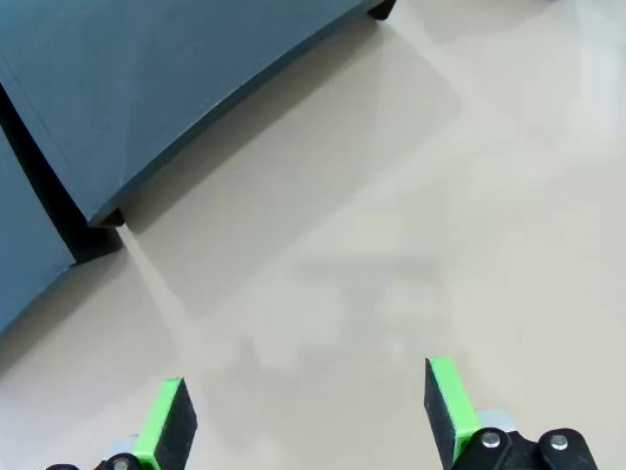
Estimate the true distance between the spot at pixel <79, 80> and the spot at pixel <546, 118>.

28.2 cm.

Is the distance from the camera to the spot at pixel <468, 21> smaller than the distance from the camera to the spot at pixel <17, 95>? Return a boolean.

False

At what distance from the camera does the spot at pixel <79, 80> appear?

20.2 cm.

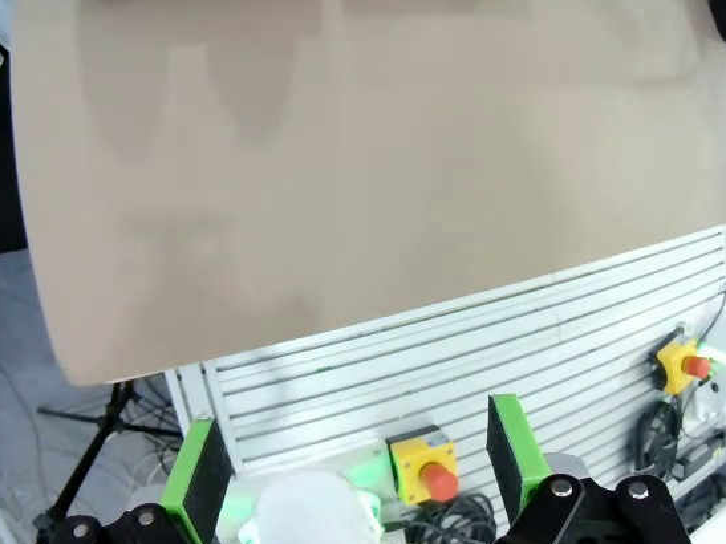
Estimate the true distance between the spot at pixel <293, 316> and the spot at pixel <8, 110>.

81.7 cm.

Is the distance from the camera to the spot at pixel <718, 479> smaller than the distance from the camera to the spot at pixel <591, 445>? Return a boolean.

False

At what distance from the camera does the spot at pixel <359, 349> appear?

58.2 cm.

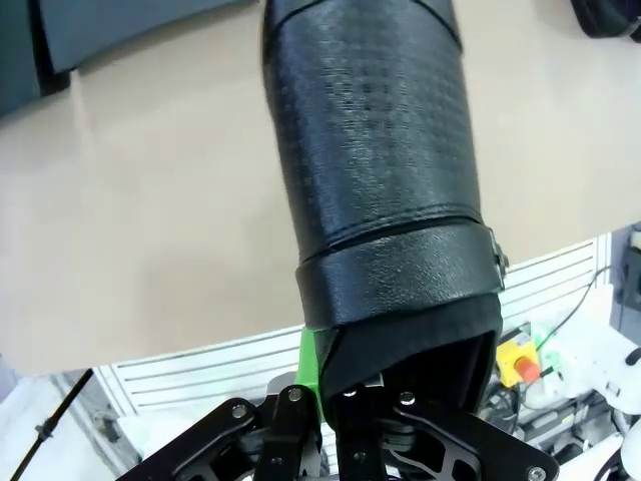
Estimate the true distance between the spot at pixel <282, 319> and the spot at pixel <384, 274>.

33.7 cm.

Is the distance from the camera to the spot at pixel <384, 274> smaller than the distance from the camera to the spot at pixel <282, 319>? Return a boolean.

True

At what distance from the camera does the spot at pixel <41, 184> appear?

33.9 cm.

